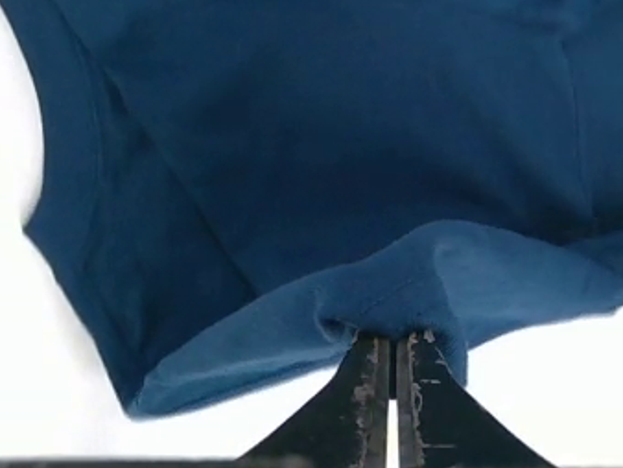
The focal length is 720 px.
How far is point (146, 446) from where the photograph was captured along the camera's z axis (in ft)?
1.16

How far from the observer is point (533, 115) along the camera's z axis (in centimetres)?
31.9

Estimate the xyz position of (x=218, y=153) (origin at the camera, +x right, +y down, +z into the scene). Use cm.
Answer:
(-4.0, -3.5, 32.0)

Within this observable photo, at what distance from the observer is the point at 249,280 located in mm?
330

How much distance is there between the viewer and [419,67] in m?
0.32

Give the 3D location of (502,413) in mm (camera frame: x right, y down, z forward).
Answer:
(96, 90, 348)

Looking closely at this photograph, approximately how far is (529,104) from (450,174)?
0.05 metres

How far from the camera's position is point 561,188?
0.32 metres

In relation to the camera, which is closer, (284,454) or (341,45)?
(284,454)

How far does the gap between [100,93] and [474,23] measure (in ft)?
0.54

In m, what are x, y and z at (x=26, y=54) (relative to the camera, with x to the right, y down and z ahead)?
(-0.119, -0.076, 0.318)

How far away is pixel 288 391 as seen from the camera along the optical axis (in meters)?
0.35

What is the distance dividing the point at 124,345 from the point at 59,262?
0.153 ft

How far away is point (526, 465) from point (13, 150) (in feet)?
1.00

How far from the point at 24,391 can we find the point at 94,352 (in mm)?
38

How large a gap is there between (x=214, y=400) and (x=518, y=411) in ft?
0.49

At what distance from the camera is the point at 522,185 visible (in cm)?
32.3

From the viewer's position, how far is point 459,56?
31.4 centimetres

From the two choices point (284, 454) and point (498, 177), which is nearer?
point (284, 454)

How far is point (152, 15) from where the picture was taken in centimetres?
31.3
